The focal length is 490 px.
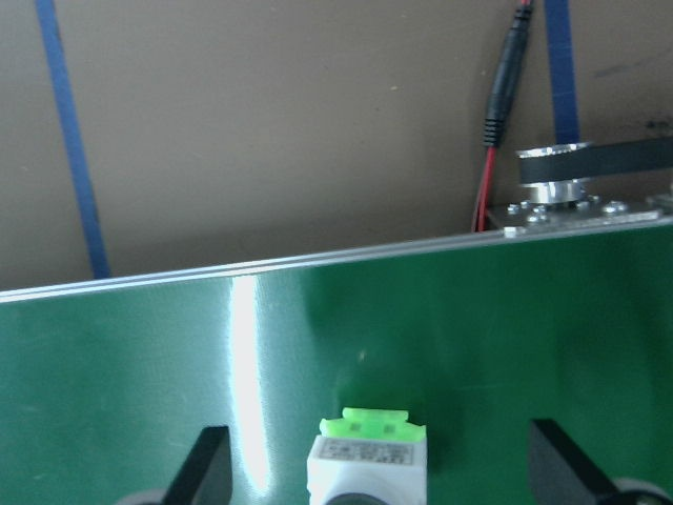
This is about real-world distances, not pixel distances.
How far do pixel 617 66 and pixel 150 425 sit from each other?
9.90 inches

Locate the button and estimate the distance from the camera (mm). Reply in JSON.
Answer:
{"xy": [368, 455], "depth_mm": 167}

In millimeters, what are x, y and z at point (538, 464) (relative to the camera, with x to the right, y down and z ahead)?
(56, 60, 138)

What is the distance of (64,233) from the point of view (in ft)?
0.871

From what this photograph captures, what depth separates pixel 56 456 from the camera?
210mm

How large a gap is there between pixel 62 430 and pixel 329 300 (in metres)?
0.132

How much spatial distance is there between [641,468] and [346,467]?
0.350ft

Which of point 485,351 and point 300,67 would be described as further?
point 300,67

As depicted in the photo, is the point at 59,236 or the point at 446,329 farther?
the point at 59,236

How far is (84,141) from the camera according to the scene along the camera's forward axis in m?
0.255

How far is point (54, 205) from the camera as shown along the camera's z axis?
0.865ft

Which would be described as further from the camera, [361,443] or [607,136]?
[607,136]

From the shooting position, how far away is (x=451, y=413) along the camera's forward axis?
7.12 inches

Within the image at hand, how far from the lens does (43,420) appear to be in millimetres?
208

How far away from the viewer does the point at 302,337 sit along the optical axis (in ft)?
0.604

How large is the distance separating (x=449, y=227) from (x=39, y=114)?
22.2cm

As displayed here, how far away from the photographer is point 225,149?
244mm

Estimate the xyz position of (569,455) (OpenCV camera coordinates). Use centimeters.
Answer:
(5.8, 5.1, 12.3)
